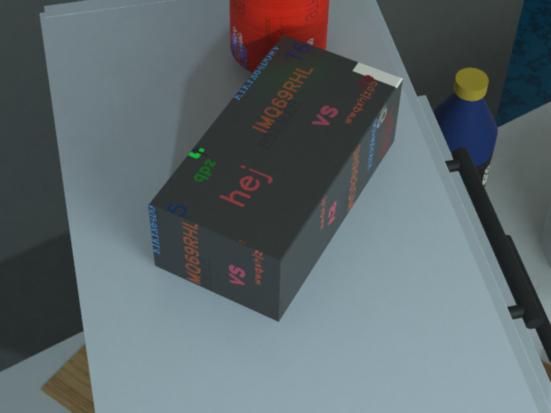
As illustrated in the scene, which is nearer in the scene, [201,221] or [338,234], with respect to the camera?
[201,221]

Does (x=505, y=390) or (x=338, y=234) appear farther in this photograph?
(x=338, y=234)

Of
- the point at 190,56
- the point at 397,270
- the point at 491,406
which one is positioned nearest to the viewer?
the point at 491,406

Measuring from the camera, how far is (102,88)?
0.69 m

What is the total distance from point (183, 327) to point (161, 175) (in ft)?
0.34

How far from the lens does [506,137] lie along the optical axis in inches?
49.91

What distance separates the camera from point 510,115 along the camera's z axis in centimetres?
223.1

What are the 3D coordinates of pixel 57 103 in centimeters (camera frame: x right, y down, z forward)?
(-13.1, -6.2, 67.9)

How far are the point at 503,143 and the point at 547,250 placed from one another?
0.527 ft

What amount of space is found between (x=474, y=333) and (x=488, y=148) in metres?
0.51

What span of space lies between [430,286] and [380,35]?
197mm

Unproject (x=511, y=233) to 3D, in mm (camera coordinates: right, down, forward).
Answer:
(247, 28, 1180)

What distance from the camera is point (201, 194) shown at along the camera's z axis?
568mm

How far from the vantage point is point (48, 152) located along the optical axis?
1291 millimetres

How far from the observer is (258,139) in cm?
59.2

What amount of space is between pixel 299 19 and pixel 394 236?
140 mm

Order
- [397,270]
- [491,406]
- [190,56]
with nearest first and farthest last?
[491,406], [397,270], [190,56]

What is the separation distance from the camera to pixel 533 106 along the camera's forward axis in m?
2.25

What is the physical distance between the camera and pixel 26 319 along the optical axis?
1.48m

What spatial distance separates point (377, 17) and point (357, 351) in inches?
10.66

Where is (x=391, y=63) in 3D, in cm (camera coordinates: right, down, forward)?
(7.2, -9.0, 70.6)

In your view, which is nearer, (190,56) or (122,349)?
(122,349)

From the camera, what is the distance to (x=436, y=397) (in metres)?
0.56
